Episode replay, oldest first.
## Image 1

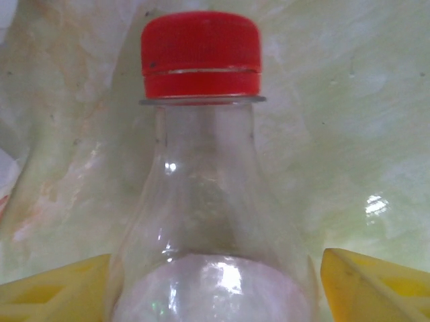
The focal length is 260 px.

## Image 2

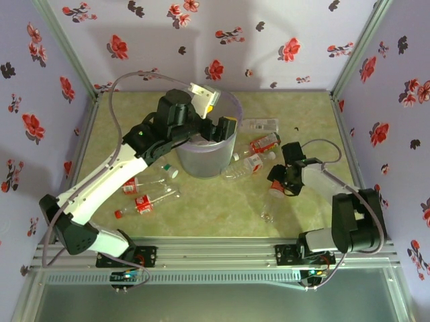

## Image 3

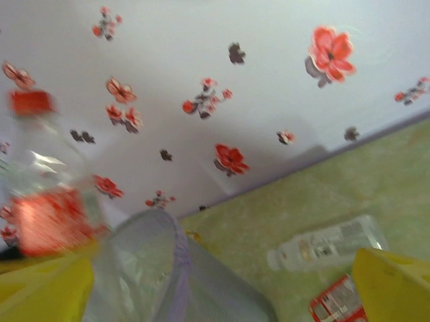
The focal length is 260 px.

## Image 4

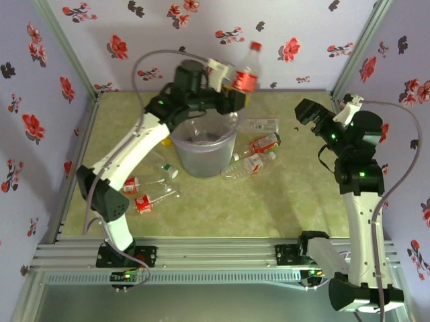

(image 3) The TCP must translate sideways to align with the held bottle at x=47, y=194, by 0.134 m left.
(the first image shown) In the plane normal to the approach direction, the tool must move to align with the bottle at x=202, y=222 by 0.007 m left and 0.009 m up.
